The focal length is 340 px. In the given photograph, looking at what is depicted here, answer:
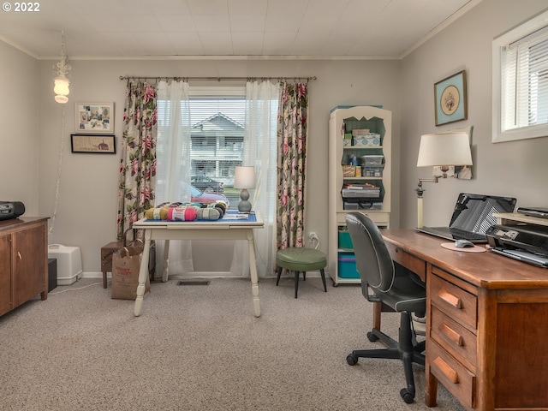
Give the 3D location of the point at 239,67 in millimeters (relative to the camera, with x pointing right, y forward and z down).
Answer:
(-394, 3812, -1570)

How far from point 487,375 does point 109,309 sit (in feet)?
9.21

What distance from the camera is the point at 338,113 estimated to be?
11.5 ft

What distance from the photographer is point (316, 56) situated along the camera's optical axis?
3.80 metres

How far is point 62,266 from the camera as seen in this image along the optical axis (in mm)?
3584

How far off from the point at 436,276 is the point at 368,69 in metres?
2.96

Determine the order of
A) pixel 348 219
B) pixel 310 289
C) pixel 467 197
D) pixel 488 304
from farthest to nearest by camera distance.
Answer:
pixel 310 289 → pixel 467 197 → pixel 348 219 → pixel 488 304

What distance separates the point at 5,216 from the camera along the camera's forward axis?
9.32 ft

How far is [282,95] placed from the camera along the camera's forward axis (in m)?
3.77

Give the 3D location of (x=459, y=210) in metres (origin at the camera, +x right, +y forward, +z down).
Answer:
(1.38, 2.49, 0.03)

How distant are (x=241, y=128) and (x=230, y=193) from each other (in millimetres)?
755

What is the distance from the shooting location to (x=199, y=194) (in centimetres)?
388

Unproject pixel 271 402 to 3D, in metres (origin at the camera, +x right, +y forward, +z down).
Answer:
(-0.02, 1.72, 1.01)

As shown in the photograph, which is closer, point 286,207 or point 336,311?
point 336,311

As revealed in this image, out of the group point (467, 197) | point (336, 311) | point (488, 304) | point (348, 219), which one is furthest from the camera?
point (336, 311)

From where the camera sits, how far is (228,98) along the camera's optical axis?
3857 mm

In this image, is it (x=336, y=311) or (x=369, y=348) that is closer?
(x=369, y=348)

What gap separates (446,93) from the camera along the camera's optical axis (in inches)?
114

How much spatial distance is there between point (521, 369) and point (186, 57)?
3909 mm

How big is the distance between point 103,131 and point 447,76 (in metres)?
3.57

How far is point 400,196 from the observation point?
154 inches

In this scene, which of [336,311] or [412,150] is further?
[412,150]

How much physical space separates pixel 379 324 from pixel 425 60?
254cm
